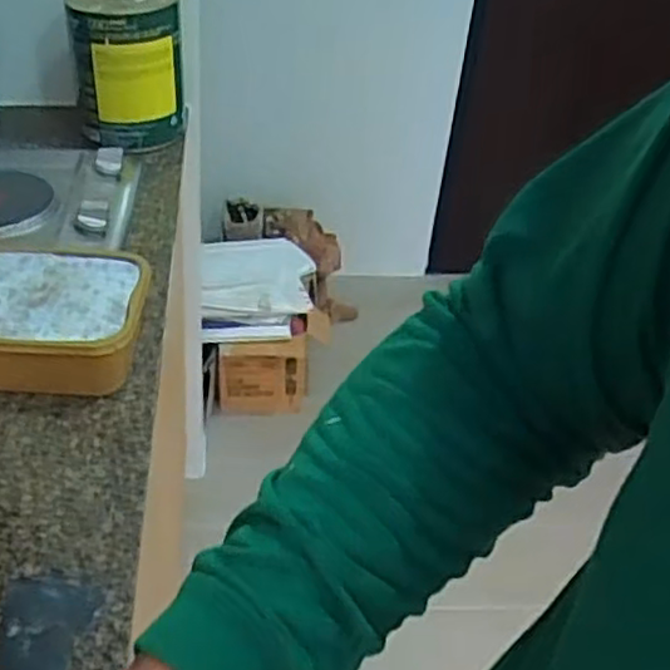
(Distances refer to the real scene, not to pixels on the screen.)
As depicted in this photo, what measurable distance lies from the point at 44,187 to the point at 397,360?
2.603 ft

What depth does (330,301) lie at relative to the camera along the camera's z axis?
2427 millimetres

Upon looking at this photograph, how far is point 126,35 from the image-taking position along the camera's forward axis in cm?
107.3

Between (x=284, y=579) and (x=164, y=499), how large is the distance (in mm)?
1661

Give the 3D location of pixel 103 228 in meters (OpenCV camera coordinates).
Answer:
(-0.279, -0.128, 0.948)

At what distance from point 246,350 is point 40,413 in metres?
1.191

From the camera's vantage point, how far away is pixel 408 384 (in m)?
0.363

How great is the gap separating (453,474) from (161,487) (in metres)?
1.635

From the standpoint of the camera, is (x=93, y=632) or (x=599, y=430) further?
(x=93, y=632)

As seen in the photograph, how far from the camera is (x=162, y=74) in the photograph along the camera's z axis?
1.156 metres

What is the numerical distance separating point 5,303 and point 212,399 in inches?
48.67

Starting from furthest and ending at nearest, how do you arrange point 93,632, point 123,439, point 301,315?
1. point 301,315
2. point 123,439
3. point 93,632

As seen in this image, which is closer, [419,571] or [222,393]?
[419,571]

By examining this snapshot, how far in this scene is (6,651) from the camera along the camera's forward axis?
543 millimetres

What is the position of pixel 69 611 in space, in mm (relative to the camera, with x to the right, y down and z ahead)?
(-192, 200, 572)

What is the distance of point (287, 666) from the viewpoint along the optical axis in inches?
12.08

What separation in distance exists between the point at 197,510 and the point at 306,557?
1.679 m

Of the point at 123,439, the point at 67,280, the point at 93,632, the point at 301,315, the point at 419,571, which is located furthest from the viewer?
the point at 301,315

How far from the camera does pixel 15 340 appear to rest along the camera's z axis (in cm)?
70.9

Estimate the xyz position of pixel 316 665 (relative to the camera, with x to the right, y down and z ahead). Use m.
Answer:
(-0.008, 0.126, 0.315)

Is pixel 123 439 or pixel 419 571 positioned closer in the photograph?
pixel 419 571

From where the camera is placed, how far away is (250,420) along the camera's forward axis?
203.6 centimetres

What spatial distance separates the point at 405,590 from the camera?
1.127ft
